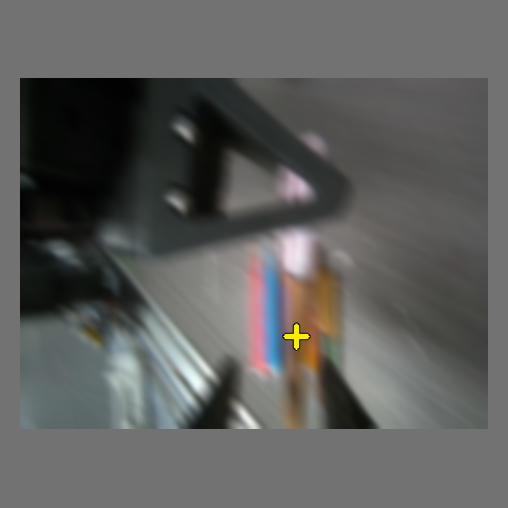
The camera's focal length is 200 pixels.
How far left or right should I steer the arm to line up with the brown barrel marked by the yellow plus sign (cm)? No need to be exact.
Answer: Right 1 cm.
